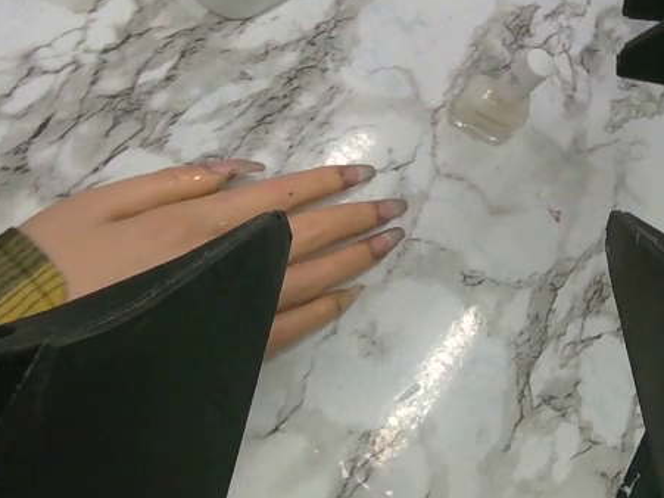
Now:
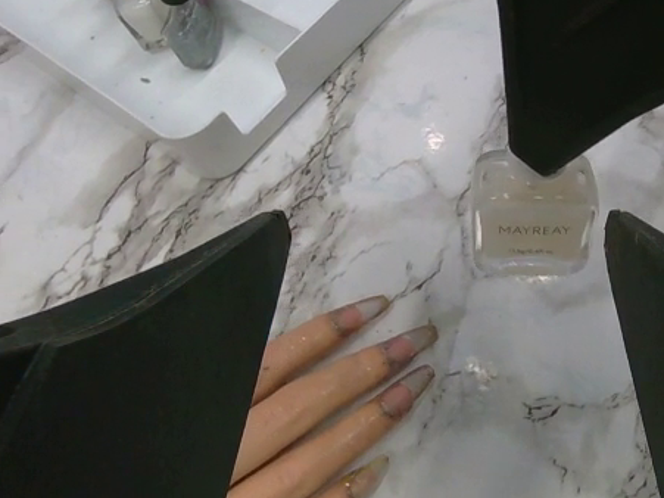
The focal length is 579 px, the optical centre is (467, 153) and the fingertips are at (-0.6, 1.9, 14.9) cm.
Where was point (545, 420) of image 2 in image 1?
[473, 286]
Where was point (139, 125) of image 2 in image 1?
out of view
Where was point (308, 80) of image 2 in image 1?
out of view
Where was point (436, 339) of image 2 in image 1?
[405, 211]
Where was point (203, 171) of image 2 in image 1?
[215, 6]
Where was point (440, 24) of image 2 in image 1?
out of view
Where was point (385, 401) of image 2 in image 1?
[373, 244]
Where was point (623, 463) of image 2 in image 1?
[518, 324]
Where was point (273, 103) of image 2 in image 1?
out of view
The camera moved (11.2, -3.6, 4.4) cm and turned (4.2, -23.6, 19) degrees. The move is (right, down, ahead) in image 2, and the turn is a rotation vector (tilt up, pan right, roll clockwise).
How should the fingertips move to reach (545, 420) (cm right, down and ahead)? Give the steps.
In image 1: (473, 286)
Lens distortion: small
Without the rotation = (473, 286) rotated by (-4.2, 23.6, -19) degrees = (785, 296)
Shift in x = 785 - 545 = 240 px
Pixels from centre = 785 - 467 = 318 px
Depth = (focal length * move right - pixels from centre * move ahead) / shift = (579 * 11.2 - 318 * 4.4) / 240 = (6484.8 - 1399.2) / 240 = 5085.6 / 240 = 21.2 cm
Right of the camera = (x - centre x) * depth / focal length = (545 - 467) * 21.2 / 579 = 2.9 cm
Down from the camera = (y - centre y) * depth / focal length = (420 - 153) * 21.2 / 579 = 9.8 cm
From the fingertips = (right, down, depth) - fingertips = (2.9, 9.8, 21.2) - (-0.6, 1.9, 14.9) = (3.5, 7.9, 6.3) cm
Would closing now pinch that exact spot? no
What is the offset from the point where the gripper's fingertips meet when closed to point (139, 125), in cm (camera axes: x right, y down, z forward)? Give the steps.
In image 1: out of view, so can't triangulate
Depth ≈ 26.9 cm
Right of the camera ≈ -15.4 cm
Down from the camera ≈ -1.3 cm
From the fingertips = (right, down, depth) - fingertips = (-15.4, -1.3, 26.9) - (-0.6, 1.9, 14.9) = (-14.8, -3.2, 12.0) cm
Would closing now pinch that exact spot? no
